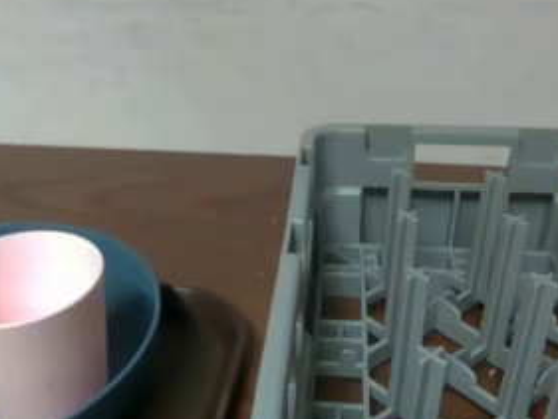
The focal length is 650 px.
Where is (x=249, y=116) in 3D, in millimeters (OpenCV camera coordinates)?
(-27, -84, 592)

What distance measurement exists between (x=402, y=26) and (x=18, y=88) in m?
0.36

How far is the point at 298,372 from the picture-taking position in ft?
0.79

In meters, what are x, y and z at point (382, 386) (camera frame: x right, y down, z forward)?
(0.055, 0.094, 0.339)

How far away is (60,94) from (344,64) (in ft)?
0.88

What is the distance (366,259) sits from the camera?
420 millimetres

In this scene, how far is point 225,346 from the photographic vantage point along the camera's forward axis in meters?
0.36

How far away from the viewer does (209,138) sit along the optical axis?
609 millimetres

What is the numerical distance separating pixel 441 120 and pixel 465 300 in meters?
0.22

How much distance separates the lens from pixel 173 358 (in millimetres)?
354

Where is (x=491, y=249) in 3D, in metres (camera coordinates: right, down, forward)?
(0.128, 0.024, 0.392)

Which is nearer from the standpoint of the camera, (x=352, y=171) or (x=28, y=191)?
(x=352, y=171)

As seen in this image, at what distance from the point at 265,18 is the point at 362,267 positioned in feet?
0.81

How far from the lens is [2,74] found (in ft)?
2.00

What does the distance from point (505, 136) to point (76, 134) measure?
1.348ft

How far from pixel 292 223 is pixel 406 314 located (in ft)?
0.23

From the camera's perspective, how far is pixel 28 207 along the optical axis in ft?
1.72

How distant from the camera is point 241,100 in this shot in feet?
1.93

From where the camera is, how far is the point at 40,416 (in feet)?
0.90

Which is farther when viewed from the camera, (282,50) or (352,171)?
(282,50)

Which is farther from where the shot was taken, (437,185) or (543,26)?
(543,26)

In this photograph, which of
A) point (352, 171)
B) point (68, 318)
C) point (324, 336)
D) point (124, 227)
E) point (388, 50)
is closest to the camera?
point (68, 318)

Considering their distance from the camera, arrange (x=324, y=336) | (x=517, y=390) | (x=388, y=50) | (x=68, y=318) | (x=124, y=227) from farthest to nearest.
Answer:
(x=388, y=50) → (x=124, y=227) → (x=324, y=336) → (x=517, y=390) → (x=68, y=318)
